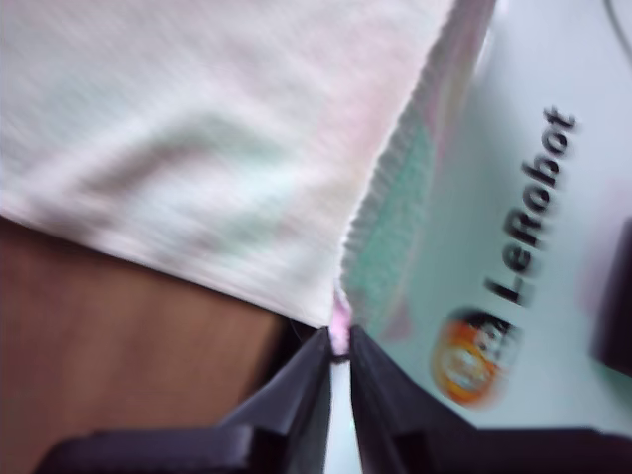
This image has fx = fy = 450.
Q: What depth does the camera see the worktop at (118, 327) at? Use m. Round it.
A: 0.20
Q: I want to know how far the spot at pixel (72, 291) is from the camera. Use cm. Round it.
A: 20
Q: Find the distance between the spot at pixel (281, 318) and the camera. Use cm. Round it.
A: 22
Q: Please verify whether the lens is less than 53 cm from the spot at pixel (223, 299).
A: yes
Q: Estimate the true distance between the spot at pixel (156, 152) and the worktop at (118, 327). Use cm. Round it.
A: 8
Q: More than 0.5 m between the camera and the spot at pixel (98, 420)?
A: no
